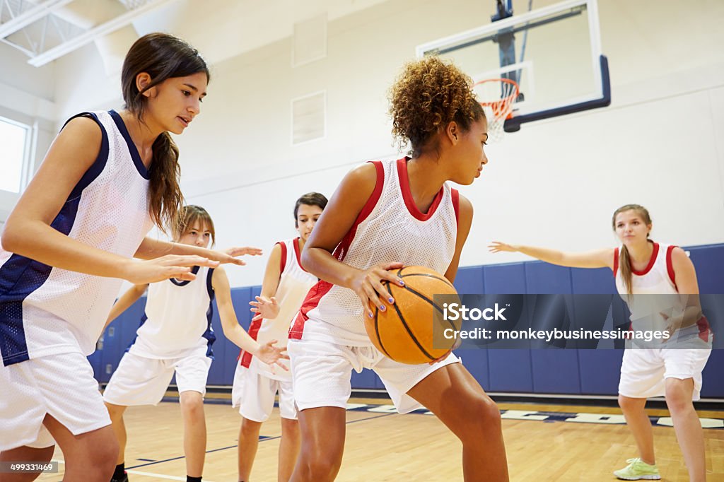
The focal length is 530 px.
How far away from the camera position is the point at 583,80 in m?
5.24

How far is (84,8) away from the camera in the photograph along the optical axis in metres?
8.69

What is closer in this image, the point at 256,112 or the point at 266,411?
the point at 266,411

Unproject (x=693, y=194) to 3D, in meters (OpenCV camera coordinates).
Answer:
(3.48, -0.49, 5.59)

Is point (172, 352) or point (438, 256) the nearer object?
point (438, 256)

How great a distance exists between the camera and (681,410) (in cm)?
258

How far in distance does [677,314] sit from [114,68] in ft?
32.1

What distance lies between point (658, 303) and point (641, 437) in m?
0.78

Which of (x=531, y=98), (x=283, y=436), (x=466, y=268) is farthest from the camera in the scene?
(x=466, y=268)

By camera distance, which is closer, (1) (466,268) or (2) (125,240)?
(2) (125,240)

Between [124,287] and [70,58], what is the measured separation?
4.97 m

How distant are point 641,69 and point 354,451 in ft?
17.1

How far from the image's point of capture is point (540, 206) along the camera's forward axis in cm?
643

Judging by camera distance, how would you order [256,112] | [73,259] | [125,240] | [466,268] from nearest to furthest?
[73,259] < [125,240] < [466,268] < [256,112]

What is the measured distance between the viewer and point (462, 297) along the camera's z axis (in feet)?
20.6

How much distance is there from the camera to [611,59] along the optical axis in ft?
20.4

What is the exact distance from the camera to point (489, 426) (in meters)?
1.55

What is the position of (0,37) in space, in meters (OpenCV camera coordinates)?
(-5.98, -3.37, 8.82)

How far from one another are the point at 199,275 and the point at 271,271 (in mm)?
638

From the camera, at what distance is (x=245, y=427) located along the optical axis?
2781mm

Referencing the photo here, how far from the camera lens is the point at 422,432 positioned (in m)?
4.65

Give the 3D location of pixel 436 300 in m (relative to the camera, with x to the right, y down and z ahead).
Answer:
(0.20, 0.16, 1.46)

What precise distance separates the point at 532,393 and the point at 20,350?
562 centimetres
